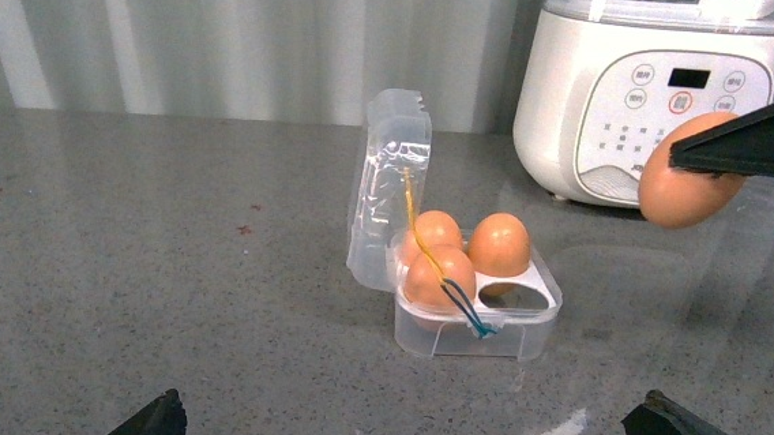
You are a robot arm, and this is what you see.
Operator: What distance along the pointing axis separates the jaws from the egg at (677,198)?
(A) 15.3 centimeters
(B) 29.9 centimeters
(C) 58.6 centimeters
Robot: (A) 15.3 centimeters
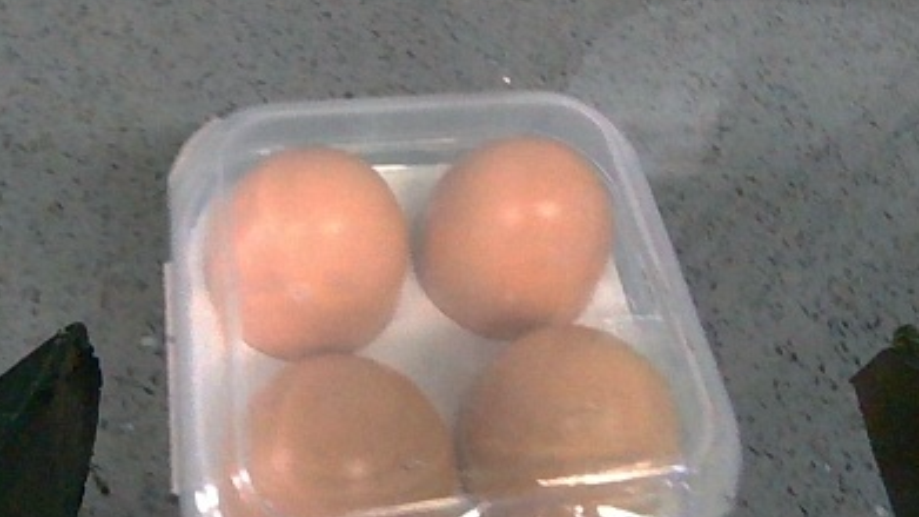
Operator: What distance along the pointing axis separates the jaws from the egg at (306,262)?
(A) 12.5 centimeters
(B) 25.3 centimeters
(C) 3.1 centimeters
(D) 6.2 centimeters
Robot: (D) 6.2 centimeters
